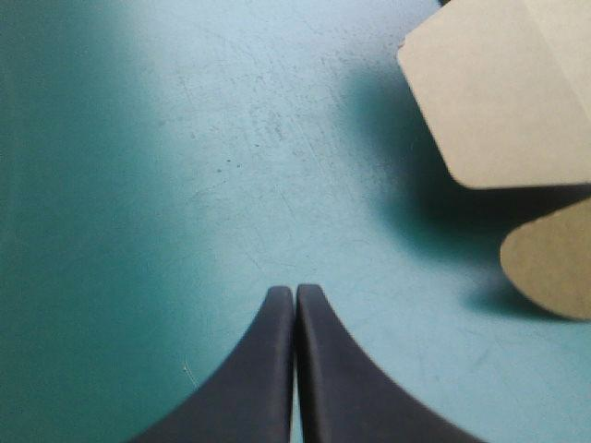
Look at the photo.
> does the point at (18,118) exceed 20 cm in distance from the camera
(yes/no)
Yes
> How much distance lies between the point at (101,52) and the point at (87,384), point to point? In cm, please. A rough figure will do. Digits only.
33
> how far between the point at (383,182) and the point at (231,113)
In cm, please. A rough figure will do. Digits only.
15
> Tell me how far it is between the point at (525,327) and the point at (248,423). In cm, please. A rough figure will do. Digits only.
30
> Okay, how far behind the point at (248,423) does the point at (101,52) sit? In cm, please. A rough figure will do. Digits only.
40
